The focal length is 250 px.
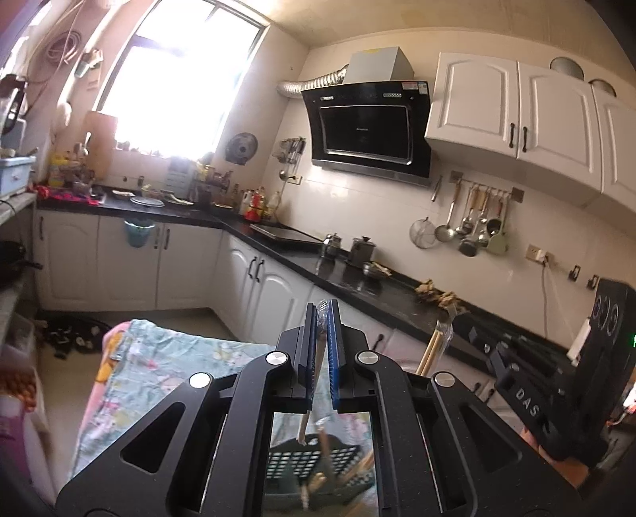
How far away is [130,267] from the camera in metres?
1.108

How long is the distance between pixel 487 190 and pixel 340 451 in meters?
1.307

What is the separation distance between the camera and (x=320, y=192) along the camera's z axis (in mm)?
1760

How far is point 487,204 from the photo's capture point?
103.1cm

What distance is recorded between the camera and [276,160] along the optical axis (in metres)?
2.086

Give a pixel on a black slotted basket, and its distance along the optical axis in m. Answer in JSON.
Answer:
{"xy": [314, 463], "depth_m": 0.277}

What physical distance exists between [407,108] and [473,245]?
787mm

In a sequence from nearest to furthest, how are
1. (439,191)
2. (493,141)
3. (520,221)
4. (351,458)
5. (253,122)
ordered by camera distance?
(351,458) → (493,141) → (520,221) → (439,191) → (253,122)

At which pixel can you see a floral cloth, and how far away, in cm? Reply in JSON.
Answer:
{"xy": [159, 358], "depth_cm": 45.9}

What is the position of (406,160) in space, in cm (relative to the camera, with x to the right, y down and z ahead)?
(48.8, -51.5, 122.6)

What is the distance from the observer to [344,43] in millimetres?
1699

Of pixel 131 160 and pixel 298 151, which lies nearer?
pixel 131 160

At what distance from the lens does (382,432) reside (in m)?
0.048

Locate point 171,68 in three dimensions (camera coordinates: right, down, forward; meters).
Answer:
(-1.157, -1.466, 1.262)

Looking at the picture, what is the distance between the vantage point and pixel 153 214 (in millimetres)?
1135

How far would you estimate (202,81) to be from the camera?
1504 mm

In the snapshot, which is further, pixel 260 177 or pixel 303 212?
pixel 260 177

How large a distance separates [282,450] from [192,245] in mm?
1387

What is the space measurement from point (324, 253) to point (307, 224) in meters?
0.490
